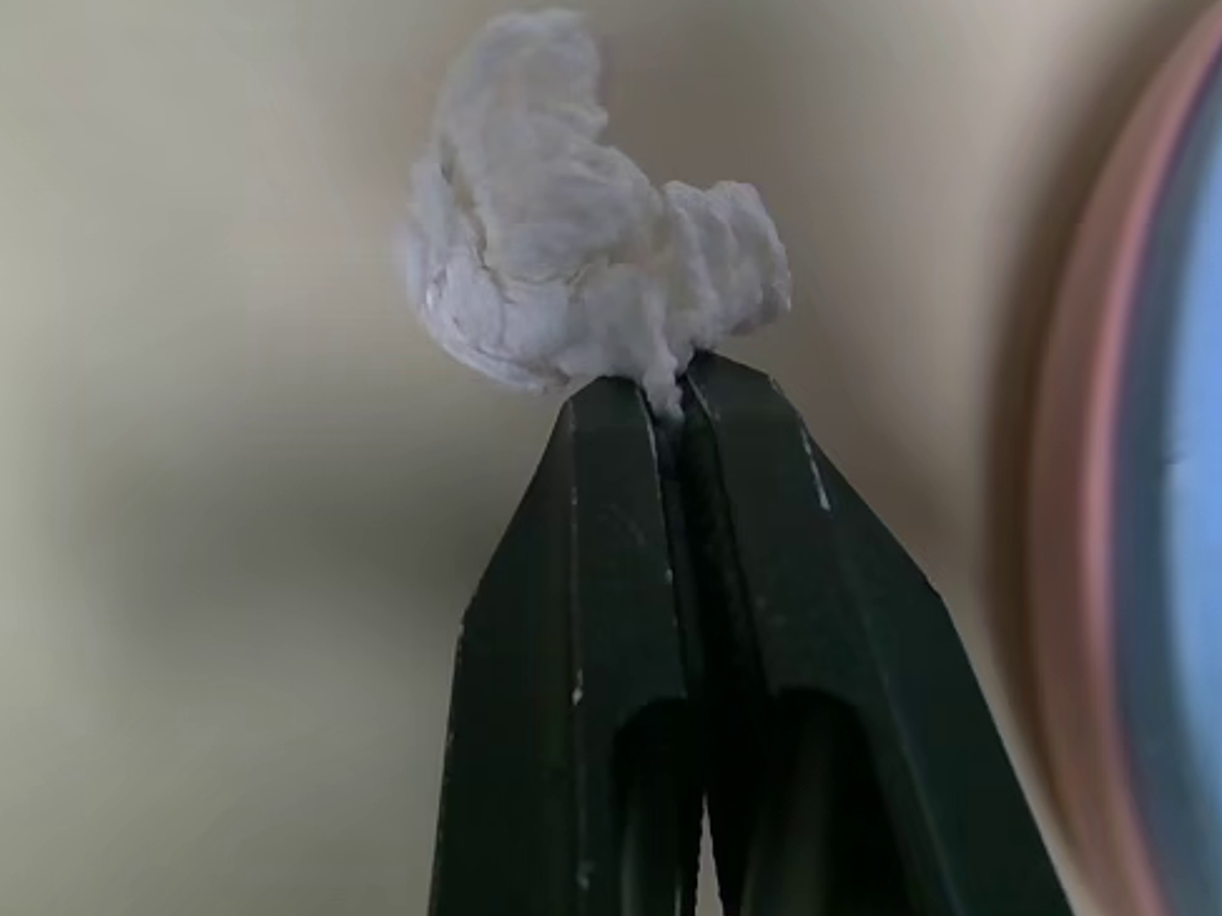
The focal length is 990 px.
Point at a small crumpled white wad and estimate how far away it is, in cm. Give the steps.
Pixel: (568, 232)
Opposite edges: (449, 354), (637, 166)
Size in pixels = sqrt((637 - 449)**2 + (354 - 166)**2) = 266 px
True size ~ 2.6 cm
Distance = focal length * true size / size in pixels = 990 * 2.6 / 266 = 9.7 cm
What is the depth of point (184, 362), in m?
0.10
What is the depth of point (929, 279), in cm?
12.3
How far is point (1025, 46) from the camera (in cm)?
13.1
